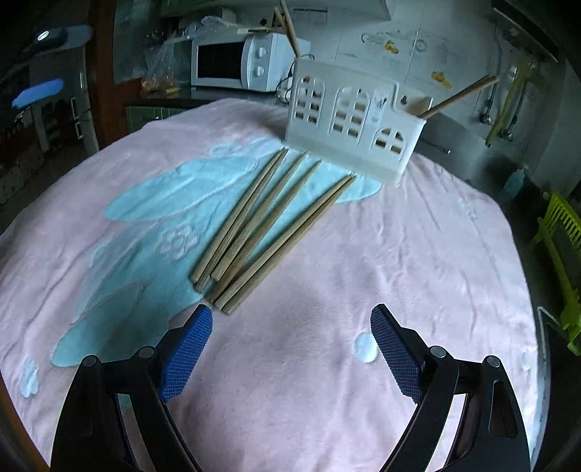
**Question:** Could you estimate how far the white utensil holder at x=348, y=123 is from the camera? Answer in a sentence.
**Answer:** The distance from the camera to the white utensil holder at x=348, y=123 is 259 mm.

**Question:** Which has the larger distance to the camera, the spot at x=211, y=261 or the spot at x=210, y=218? Answer in a sentence.
**Answer:** Measured from the camera, the farther of the spot at x=211, y=261 and the spot at x=210, y=218 is the spot at x=210, y=218.

**Question:** How far is the spot at x=215, y=277 from me, looking through this camera? Answer in a sentence.
**Answer:** From the viewpoint of this photo, the spot at x=215, y=277 is 150 mm away.

**Question:** How much extra distance from the camera does the spot at x=323, y=362 have compared with the spot at x=131, y=364? Answer in a sentence.
**Answer:** Measured from the camera, the spot at x=323, y=362 sits behind the spot at x=131, y=364 by 69 mm.

**Question:** Hey, which is nearer the camera, the spot at x=397, y=192 or the spot at x=224, y=427? Answer in a sentence.
**Answer:** Measured from the camera, the closer of the spot at x=397, y=192 and the spot at x=224, y=427 is the spot at x=224, y=427.

**Question:** I'd like to know the distance between the spot at x=211, y=261 and the white utensil holder at x=348, y=123. Answer in a sentence.
**Answer:** The straight-line distance between the spot at x=211, y=261 and the white utensil holder at x=348, y=123 is 243 mm.

